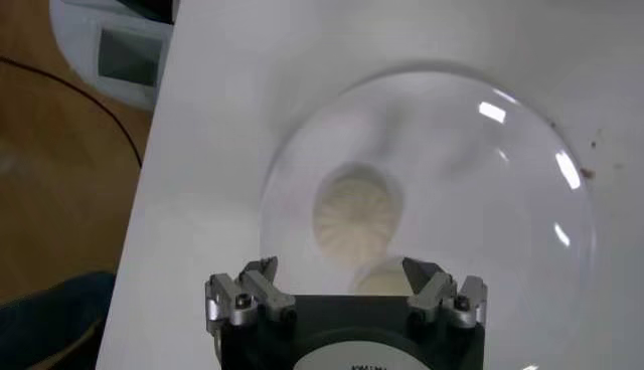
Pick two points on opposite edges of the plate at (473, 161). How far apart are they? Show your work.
True span ≈ 31.2 cm
Edge pixels: (283, 147), (591, 266)
Span in the image = sqrt((591 - 283)^2 + (266 - 147)^2) = 330 px
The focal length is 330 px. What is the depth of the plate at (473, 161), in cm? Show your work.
Depth = focal length * true span / span in the image = 330 * 31.2 / 330 = 31.2 cm
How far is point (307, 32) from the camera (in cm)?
34.3
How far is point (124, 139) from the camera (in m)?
1.163
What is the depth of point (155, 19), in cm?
85.5
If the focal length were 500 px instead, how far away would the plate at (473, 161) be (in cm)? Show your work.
Depth = focal length * true span / span in the image = 500 * 31.2 / 330 = 47.3 cm
